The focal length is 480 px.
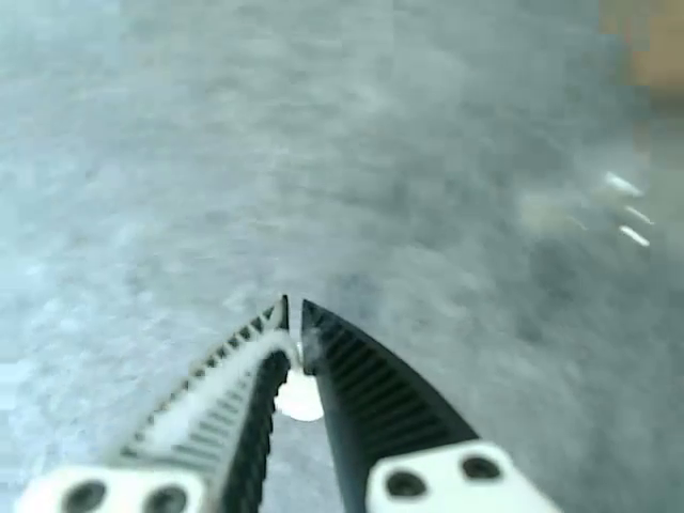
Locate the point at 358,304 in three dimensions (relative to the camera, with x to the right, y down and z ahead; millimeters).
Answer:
(7, 15, 180)

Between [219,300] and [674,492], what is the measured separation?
0.184 m

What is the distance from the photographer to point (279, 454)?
19.3 cm

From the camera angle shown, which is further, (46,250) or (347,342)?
(46,250)

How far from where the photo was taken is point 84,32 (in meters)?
0.177

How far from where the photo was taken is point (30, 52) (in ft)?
0.592

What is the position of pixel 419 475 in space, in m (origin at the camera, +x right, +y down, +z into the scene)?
(0.013, 0.033, 0.075)

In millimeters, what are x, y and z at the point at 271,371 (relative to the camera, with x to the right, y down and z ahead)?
(-16, 25, 113)

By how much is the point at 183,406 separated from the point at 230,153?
0.108 meters

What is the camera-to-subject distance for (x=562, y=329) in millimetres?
175

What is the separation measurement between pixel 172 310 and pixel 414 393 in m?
0.121

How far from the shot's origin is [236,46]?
6.90 inches

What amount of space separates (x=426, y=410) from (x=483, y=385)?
9.7cm

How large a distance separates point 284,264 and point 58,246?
0.089 meters

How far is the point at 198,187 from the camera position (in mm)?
179

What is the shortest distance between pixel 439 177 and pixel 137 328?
5.10 inches

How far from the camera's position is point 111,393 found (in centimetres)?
19.6

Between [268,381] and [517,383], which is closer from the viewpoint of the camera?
[268,381]

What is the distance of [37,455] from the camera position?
0.675 ft

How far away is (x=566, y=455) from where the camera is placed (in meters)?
0.179

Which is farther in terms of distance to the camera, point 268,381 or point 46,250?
point 46,250
